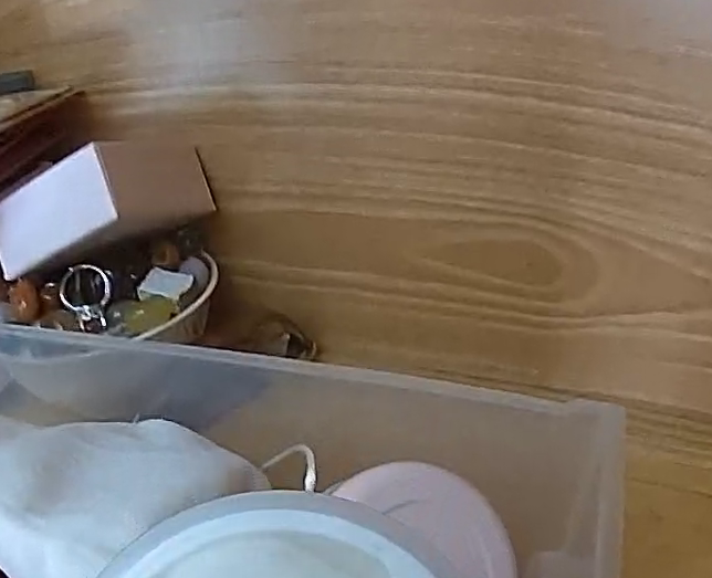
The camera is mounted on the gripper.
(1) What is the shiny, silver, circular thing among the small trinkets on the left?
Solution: It is a metal ring that looks like a key ring.
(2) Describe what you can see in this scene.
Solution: A translucent plastic bin sits on a wood-grain surface, holding white fabric and some pale round items. Behind it on the left is a small container full of mixed trinkets, with a pinkish box resting over it. The right side of the surface is mostly empty.
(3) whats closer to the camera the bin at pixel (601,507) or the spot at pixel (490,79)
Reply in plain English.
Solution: Out of the bin at pixel (601,507) and the spot at pixel (490,79), closest to the camera is the bin at pixel (601,507).
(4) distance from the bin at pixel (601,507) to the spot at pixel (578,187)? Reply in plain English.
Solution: Going straight from the bin at pixel (601,507) to the spot at pixel (578,187) covers 0.160 m.
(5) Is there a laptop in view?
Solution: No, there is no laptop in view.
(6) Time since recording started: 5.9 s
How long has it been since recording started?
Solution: 5.9 seconds
